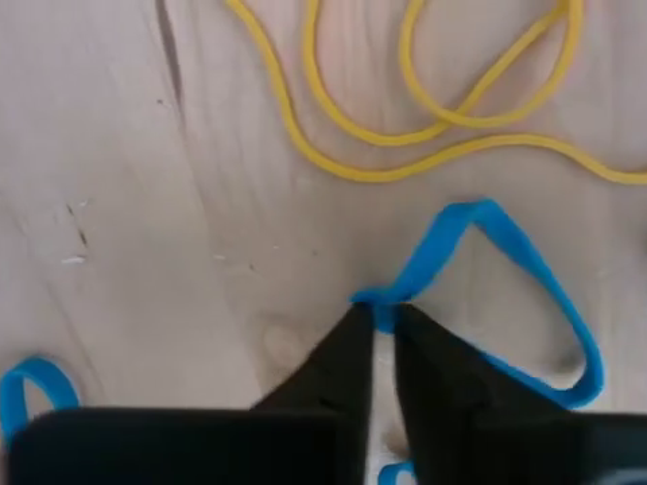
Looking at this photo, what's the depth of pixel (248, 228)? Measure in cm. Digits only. 10.3
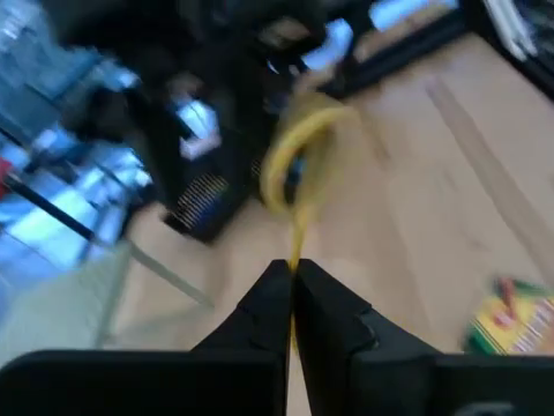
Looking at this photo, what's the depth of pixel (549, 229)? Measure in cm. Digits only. 33.7
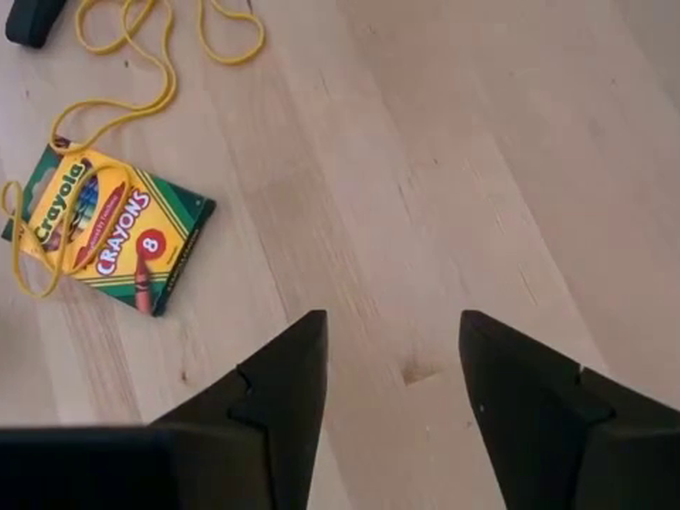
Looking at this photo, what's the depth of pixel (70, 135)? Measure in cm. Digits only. 29.4
